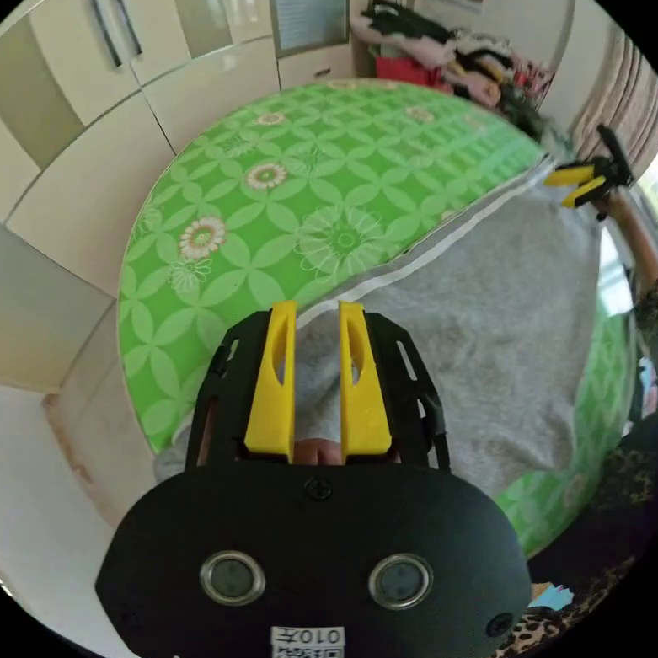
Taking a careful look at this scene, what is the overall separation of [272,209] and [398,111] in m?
0.487

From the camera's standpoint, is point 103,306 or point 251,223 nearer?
point 251,223

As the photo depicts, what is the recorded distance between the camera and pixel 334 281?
0.980ft

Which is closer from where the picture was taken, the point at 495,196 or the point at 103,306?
the point at 495,196

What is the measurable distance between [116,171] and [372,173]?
0.706 m

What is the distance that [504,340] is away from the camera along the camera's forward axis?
0.934ft

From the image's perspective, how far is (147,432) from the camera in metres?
0.237

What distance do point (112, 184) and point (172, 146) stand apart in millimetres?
226

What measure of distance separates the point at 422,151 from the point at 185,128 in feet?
2.343

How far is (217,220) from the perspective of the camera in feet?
1.051

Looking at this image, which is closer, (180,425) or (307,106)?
(180,425)

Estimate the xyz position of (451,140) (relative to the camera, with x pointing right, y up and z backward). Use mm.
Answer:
(312, 447, -418)

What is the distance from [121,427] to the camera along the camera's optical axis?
3.306 feet

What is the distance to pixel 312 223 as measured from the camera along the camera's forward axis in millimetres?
323

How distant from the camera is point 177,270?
0.295 meters

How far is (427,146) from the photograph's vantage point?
15.75 inches

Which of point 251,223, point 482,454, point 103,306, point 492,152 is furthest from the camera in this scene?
point 103,306

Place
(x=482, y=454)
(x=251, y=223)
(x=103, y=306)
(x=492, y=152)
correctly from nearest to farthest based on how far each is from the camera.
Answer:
(x=482, y=454)
(x=251, y=223)
(x=492, y=152)
(x=103, y=306)

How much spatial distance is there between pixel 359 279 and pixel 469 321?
16.1 cm

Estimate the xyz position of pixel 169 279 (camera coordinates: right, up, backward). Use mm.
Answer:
(-232, 69, -291)

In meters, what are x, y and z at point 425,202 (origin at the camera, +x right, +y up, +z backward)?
(0.168, 0.208, -0.346)

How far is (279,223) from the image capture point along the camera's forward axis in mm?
321

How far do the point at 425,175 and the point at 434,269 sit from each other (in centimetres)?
21.2
